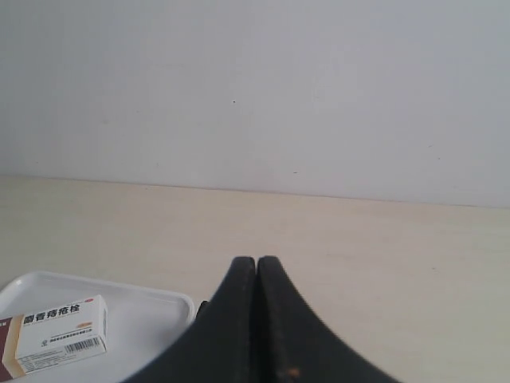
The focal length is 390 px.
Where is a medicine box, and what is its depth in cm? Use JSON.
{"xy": [56, 336], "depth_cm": 42.1}
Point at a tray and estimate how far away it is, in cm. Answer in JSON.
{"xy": [152, 312], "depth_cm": 47.0}
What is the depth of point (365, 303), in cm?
45.4
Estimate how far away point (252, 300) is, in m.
0.092
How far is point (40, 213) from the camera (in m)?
0.681
